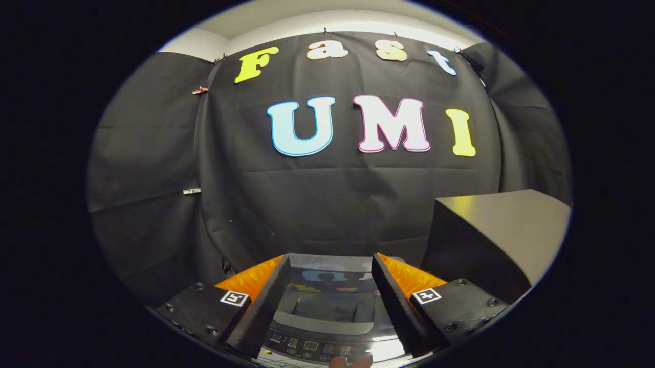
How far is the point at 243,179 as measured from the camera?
0.752m

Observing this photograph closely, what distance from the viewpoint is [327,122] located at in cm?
69.1

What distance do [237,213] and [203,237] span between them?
32.4cm

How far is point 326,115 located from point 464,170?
0.757 metres

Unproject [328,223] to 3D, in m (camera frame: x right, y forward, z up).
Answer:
(-0.014, 0.767, -0.171)

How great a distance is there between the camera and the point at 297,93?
2.194 feet

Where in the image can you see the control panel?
(312, 347)

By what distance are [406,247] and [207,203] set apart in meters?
1.132

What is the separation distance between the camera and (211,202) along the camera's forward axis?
0.781 meters

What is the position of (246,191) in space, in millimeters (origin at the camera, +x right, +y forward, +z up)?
(-427, 764, -2)

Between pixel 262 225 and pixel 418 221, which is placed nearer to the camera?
pixel 418 221

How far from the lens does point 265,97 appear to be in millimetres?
680

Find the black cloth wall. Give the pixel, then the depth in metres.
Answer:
(327, 204), 0.753 metres

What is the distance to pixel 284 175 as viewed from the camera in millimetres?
743

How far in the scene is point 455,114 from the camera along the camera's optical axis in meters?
0.610

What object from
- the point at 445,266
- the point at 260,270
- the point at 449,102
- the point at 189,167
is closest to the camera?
the point at 260,270

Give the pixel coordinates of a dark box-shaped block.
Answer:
(491, 235)

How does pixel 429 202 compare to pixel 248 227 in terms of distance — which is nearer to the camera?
pixel 429 202

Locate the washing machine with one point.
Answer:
[327, 327]

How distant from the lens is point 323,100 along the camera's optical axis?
67.2 cm

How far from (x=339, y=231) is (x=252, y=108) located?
83.9cm
